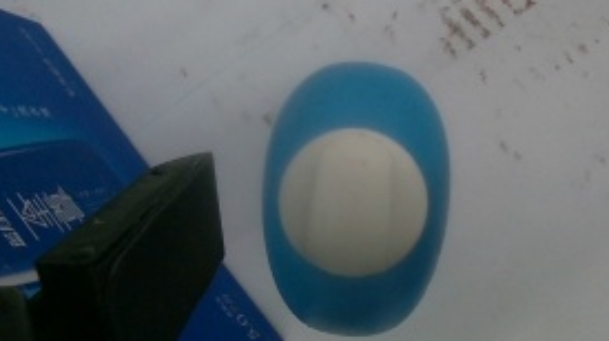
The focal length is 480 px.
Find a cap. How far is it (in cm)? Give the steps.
Pixel: (351, 200)
Endpoints: (280, 202), (426, 202)
Apparent span = 426 - 280 = 146 px
Physical span ≈ 3.2 cm
Distance = focal length × physical span / apparent span = 480 × 3.2 / 146 = 10.5 cm
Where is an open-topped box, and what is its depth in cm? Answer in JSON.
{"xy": [5, 145], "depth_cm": 19.0}
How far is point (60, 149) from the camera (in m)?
0.222
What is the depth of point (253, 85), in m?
0.291
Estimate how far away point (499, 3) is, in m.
0.290
